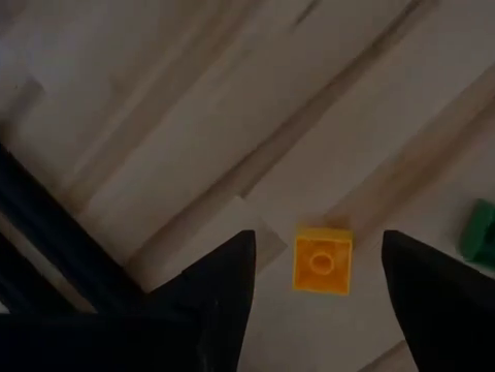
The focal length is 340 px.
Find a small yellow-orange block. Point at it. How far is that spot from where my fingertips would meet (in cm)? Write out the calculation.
Where the fingertips would meet: at (323, 248), depth ≈ 11.0 cm
Small yellow-orange block: at (323, 244), depth ≈ 18.6 cm
Ahead = object depth − fingertip depth = 18.6 − 11.0 = 7.6 cm
Right of the fingertips ≈ 0.7 cm
Down from the fingertips ≈ 1.1 cm
Total distance = √(ahead² + right² + down²) = √(7.6² + 0.7² + 1.1²) = 7.7 cm
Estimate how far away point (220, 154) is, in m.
0.21
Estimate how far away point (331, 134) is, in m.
0.19
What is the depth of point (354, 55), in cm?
18.4
